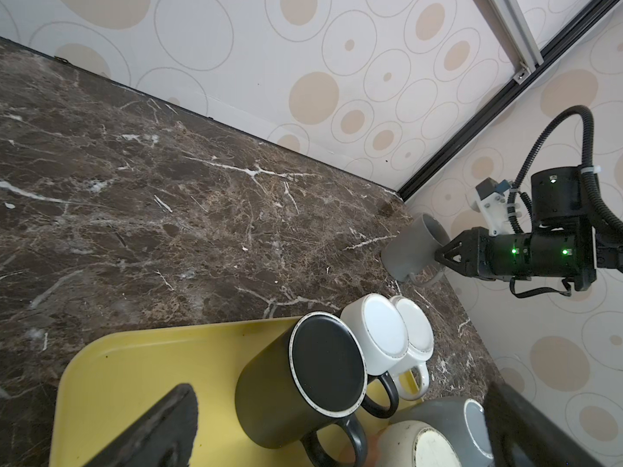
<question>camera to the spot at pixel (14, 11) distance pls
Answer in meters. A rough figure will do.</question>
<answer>0.38 meters</answer>
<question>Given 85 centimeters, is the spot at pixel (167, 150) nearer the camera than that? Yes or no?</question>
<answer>Yes</answer>
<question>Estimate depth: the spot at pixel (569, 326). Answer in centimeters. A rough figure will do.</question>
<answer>56 centimeters</answer>
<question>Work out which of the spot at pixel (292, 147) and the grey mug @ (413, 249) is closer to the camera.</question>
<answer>The grey mug @ (413, 249)</answer>
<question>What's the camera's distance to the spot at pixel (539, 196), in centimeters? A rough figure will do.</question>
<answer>34 centimeters</answer>
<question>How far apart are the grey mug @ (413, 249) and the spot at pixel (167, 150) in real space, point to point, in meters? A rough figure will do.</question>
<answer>0.41 meters</answer>
